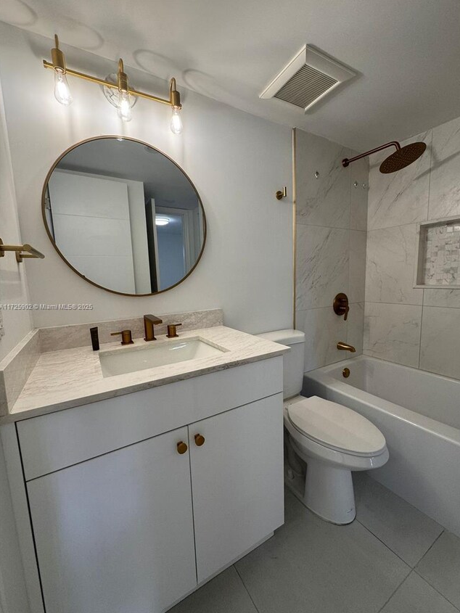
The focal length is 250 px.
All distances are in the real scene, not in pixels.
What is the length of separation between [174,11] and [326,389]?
1.96 meters

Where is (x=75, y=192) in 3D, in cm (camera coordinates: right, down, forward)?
(-67, -49, 107)

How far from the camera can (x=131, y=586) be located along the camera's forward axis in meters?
0.78

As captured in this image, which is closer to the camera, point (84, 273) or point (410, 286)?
point (84, 273)

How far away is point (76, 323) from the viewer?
1.10 meters

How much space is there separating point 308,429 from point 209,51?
5.73 feet

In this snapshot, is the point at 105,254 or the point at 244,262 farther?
the point at 244,262

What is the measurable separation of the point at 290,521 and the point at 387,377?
132 centimetres

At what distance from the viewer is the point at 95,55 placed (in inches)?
41.5

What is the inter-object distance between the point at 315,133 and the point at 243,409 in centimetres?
183

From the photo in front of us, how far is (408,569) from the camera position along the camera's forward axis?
1006 mm

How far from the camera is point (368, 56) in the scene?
1086 mm

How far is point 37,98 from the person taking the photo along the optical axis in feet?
3.20

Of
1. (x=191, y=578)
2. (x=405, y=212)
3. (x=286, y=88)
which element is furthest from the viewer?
(x=405, y=212)

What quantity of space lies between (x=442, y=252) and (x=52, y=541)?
2.44 m

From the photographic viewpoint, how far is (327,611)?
2.90ft

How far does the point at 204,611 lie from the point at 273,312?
4.53 feet

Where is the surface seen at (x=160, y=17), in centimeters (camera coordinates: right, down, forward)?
(-25, -106, 90)

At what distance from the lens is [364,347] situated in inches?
86.1

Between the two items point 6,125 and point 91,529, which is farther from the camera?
point 6,125

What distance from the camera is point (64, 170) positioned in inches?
40.7

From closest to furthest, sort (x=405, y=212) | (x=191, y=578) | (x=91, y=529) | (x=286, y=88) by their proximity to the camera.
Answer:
(x=91, y=529) → (x=191, y=578) → (x=286, y=88) → (x=405, y=212)

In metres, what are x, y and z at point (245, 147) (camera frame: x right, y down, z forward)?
(0.09, -0.94, 1.46)
